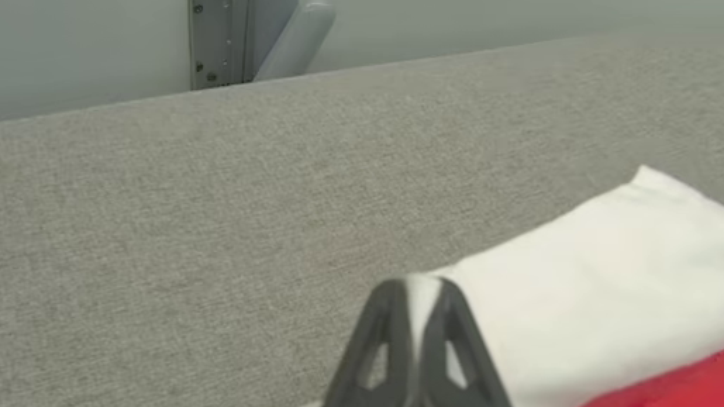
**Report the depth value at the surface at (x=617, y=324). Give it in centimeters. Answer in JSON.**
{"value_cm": 14.5}

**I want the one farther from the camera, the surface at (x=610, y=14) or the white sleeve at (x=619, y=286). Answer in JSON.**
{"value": "surface at (x=610, y=14)"}

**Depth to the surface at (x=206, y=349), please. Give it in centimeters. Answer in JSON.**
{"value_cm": 21.1}

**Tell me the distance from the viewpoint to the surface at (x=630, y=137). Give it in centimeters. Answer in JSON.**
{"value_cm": 32.4}

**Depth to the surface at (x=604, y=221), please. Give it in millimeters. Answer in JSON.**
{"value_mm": 155}

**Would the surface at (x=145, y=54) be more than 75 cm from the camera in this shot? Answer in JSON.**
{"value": false}

